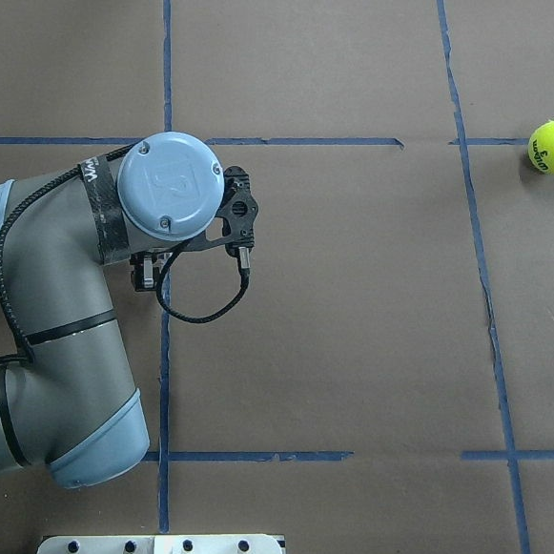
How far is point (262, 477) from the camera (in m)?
0.748
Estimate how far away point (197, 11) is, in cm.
97.4
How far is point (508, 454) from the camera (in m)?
0.760
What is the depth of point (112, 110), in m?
0.914
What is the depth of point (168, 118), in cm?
91.1
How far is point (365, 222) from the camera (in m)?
0.860
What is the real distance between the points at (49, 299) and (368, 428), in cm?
47.9
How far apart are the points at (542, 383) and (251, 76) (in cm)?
53.4
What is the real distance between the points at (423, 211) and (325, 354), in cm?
23.3
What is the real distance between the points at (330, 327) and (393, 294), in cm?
9.1
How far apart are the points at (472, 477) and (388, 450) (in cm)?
9.6
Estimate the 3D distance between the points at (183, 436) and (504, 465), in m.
0.366
